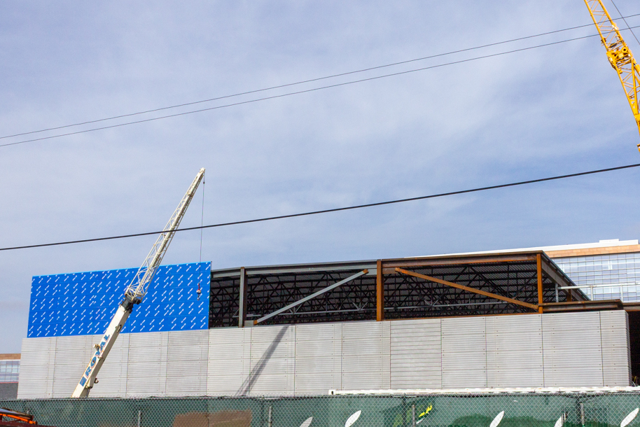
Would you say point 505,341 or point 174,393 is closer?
point 505,341

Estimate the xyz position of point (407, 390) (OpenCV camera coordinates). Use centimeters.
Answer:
(339, 693, 2890)

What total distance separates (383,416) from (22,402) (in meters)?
8.36

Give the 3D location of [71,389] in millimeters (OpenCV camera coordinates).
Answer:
(-13282, 9464, 40885)

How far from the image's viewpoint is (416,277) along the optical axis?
3775 cm

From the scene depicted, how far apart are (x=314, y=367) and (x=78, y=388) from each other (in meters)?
12.3

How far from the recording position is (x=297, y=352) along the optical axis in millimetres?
35702

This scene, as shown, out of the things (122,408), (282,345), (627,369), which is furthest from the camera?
(282,345)

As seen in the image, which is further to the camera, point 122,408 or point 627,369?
point 627,369

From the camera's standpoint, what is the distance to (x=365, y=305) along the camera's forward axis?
49.0 m

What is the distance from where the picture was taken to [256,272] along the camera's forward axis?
39198 millimetres

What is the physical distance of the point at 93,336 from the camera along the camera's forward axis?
40.9 m

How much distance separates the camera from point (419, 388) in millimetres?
32354

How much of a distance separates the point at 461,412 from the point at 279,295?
33.4 m

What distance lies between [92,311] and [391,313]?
19174 millimetres

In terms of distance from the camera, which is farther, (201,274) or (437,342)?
(201,274)

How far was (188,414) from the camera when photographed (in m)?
14.8

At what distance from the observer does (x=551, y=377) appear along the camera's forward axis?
101ft

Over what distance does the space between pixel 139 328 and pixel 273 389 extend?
8743 mm

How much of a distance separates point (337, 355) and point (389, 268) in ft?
17.4

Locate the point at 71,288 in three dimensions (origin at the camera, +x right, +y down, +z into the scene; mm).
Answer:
(-13754, 4228, 42703)

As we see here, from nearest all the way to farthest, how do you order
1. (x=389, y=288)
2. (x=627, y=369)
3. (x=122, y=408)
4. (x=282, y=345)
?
(x=122, y=408), (x=627, y=369), (x=282, y=345), (x=389, y=288)

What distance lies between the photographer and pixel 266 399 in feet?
46.1
